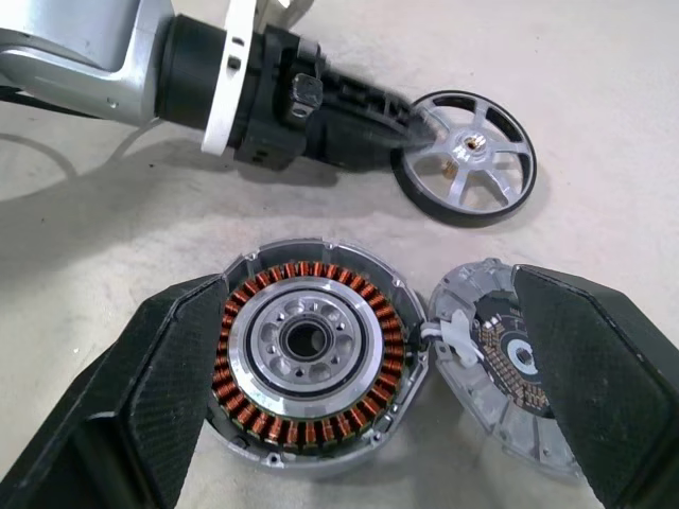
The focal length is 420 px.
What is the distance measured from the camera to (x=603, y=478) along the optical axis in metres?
0.068

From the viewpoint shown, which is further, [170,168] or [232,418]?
[170,168]

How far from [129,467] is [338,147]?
7.43 inches

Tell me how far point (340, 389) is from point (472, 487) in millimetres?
66

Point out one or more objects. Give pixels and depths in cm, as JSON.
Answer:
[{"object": "motor housing", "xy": [310, 348], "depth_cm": 16.6}, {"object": "spoked rotor", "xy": [471, 157], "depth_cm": 24.9}, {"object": "lid", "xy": [500, 364], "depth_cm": 16.6}]

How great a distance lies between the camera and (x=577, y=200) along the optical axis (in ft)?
0.853

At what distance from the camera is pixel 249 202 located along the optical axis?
9.77 inches

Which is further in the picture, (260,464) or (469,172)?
(469,172)

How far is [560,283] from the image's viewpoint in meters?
0.083

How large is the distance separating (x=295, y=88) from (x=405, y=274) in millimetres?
107

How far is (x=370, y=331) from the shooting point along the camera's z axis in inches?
6.63

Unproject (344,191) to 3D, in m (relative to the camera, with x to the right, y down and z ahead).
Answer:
(0.006, -0.038, 0.257)

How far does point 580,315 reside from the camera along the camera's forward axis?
0.075m

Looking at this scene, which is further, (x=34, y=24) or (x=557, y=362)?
(x=34, y=24)

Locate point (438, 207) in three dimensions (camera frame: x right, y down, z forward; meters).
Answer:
(0.060, -0.026, 0.239)

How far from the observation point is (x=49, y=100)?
178 millimetres

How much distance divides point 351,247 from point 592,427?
127 millimetres

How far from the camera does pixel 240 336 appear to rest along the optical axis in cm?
16.6
